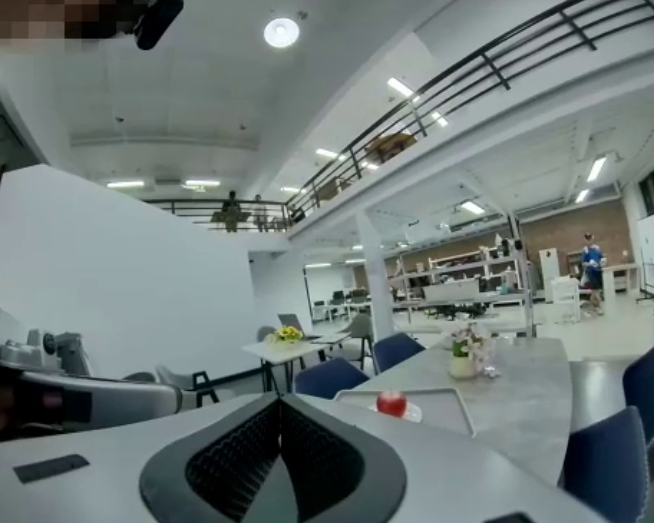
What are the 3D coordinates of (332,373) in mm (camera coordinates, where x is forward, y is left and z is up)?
(833, -34, -461)

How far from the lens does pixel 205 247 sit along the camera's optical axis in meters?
2.745

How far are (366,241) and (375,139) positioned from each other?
1.754 meters

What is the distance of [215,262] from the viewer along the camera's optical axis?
2818 millimetres

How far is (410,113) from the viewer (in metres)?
3.020

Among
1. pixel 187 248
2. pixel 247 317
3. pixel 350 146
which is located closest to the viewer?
pixel 187 248

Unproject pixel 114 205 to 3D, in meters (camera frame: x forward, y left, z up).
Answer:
(1.842, 2.516, 0.787)

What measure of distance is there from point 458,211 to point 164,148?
6822 mm

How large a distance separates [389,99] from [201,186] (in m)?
5.331

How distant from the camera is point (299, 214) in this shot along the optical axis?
5.415m

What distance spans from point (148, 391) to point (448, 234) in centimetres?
324.3

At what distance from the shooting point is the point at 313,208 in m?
5.061

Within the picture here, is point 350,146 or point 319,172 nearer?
point 350,146

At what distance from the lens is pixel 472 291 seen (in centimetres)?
254.0

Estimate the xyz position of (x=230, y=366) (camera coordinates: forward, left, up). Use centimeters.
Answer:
(265.7, 135.4, -150.3)

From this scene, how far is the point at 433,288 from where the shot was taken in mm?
2867

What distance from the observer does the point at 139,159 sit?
414.0cm

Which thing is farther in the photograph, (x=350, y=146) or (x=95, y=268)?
(x=350, y=146)

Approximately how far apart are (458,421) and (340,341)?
3.865ft

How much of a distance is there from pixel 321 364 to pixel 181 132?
5950 mm

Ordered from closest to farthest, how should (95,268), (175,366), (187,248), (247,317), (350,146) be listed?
(95,268) < (175,366) < (187,248) < (247,317) < (350,146)

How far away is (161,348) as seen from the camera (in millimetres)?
1989

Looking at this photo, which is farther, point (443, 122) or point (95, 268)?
point (443, 122)
